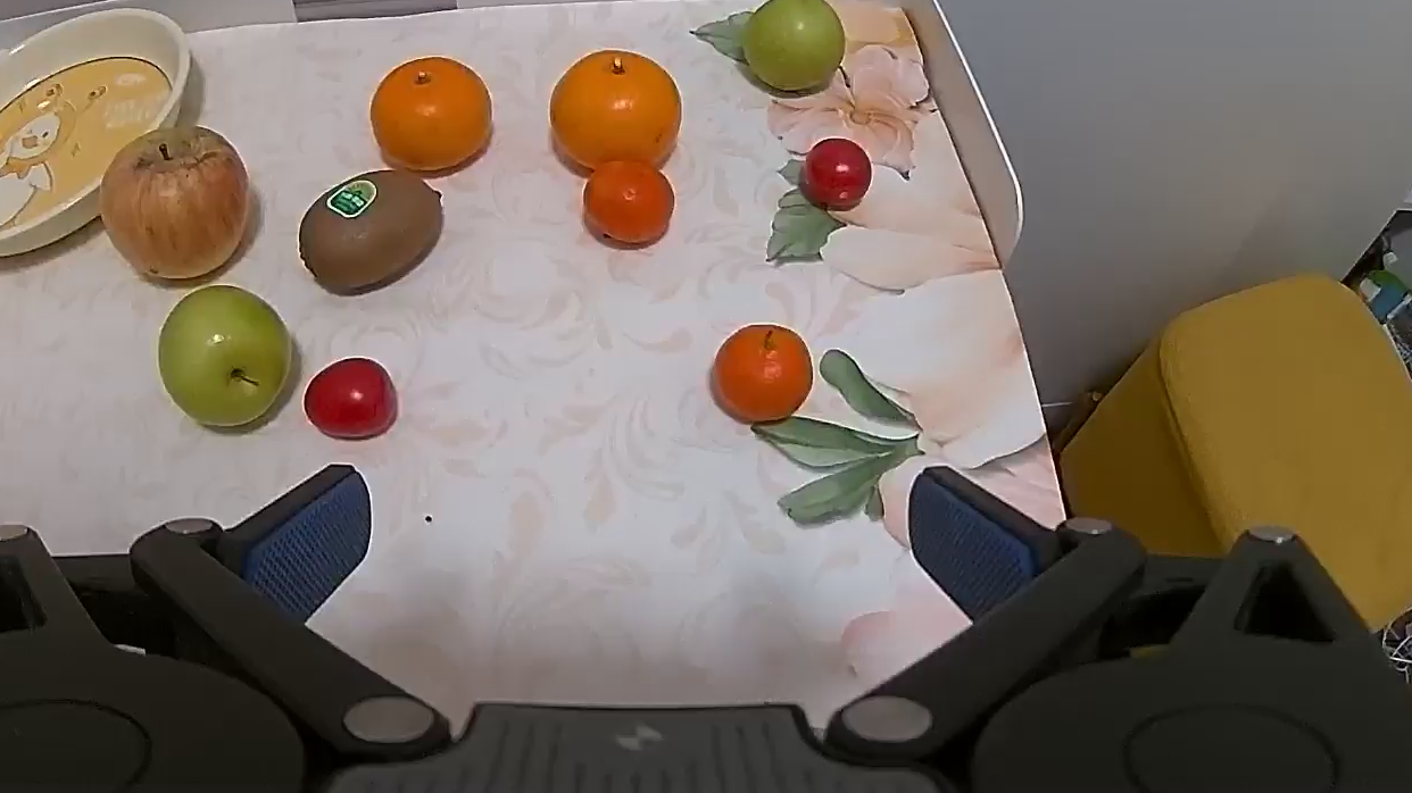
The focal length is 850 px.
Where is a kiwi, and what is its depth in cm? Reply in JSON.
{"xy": [373, 224], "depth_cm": 33.8}
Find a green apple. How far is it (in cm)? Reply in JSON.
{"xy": [222, 347], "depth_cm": 28.9}
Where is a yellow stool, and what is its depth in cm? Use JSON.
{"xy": [1270, 408], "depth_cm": 66.8}
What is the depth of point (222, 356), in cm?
28.9
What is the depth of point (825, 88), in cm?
44.3
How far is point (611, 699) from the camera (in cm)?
25.5
